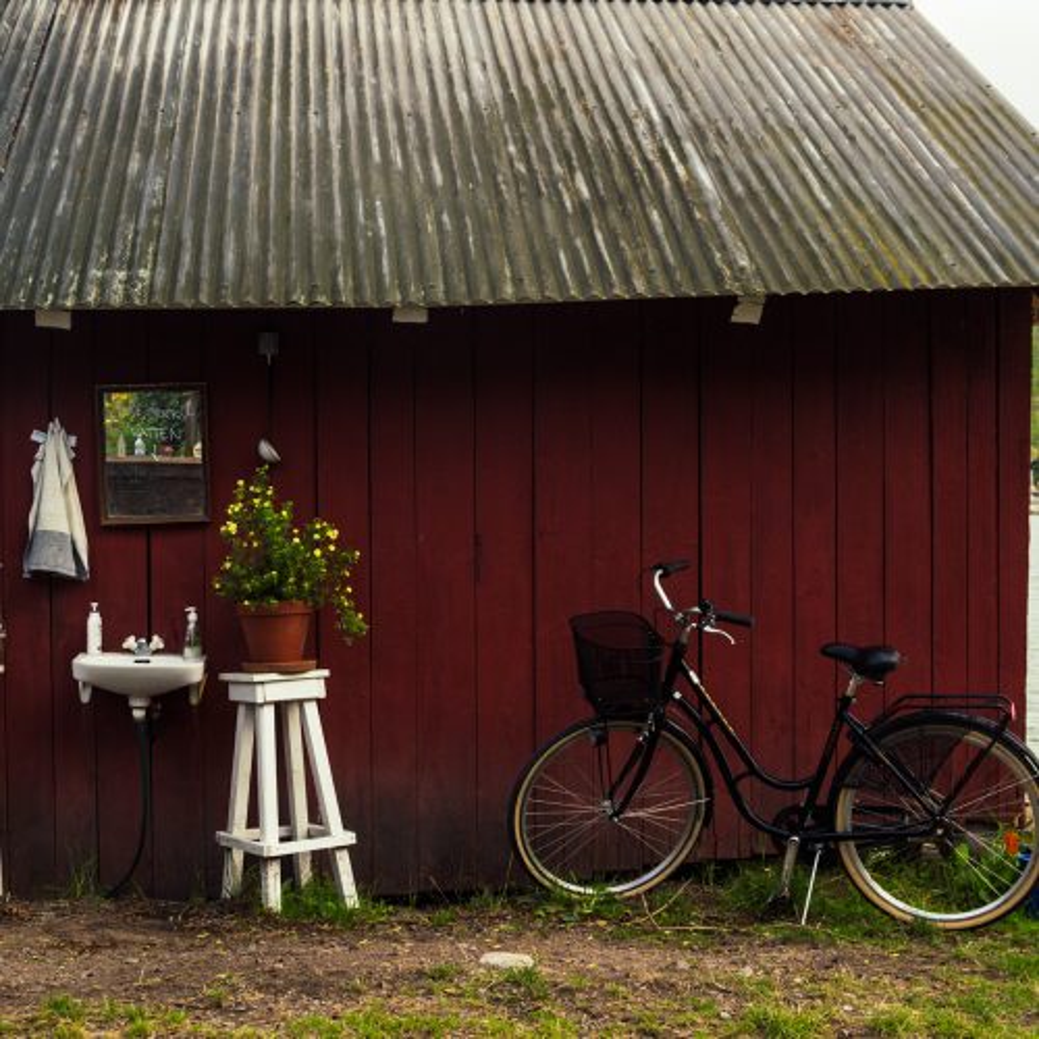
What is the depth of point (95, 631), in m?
6.973
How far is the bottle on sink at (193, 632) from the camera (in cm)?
702.3
